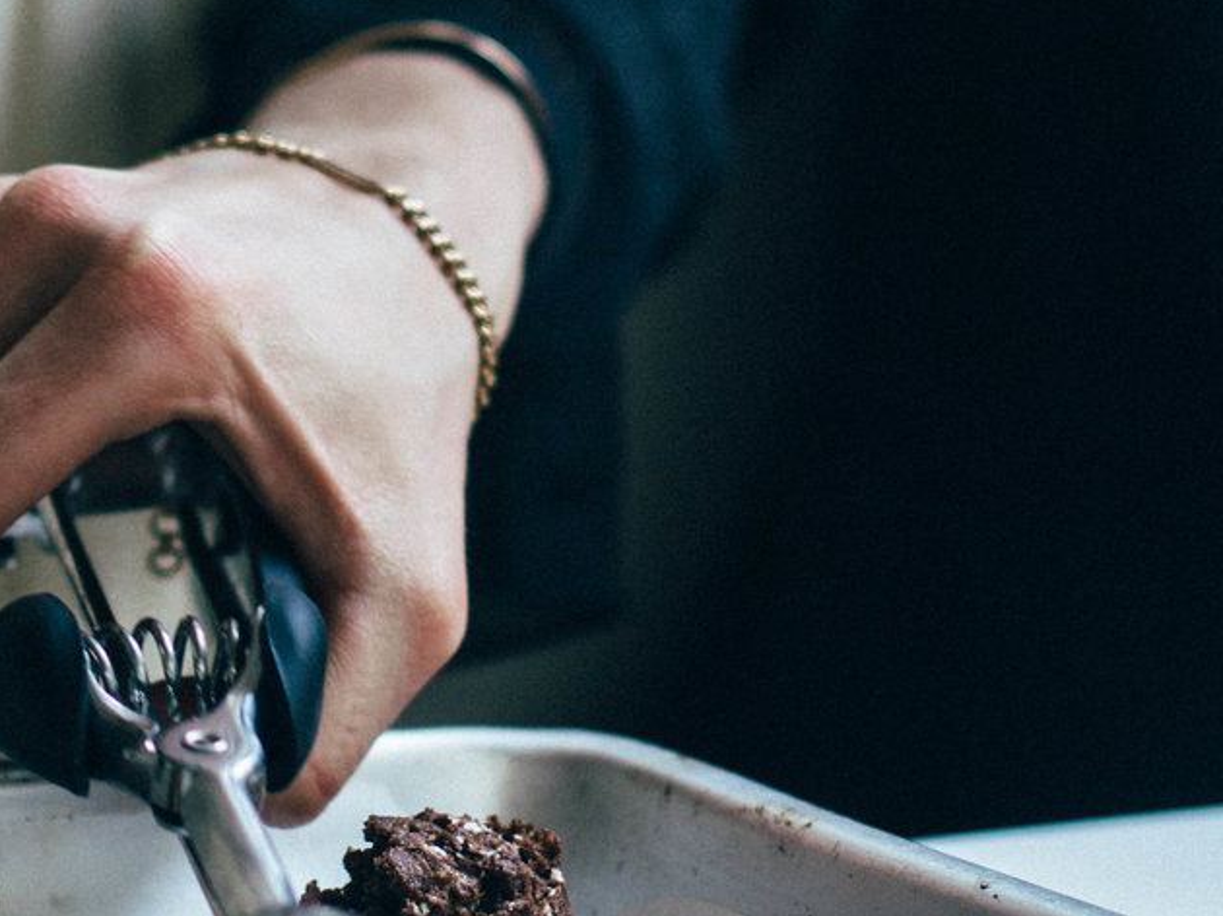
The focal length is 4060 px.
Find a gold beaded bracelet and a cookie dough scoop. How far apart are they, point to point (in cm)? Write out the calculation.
Gold beaded bracelet: pixel (396, 208), depth ≈ 75.7 cm
Cookie dough scoop: pixel (200, 744), depth ≈ 60.0 cm
Offset in the image plane ≈ 7.9 cm
Depth offset = 75.7 - 60.0 = 15.7 cm
Distance = √(offset in the image plane² + depth offset²) = √(7.9² + 15.7²) = 17.6 cm
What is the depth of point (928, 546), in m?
1.088
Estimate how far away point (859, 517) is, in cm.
109.8
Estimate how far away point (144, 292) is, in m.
0.663
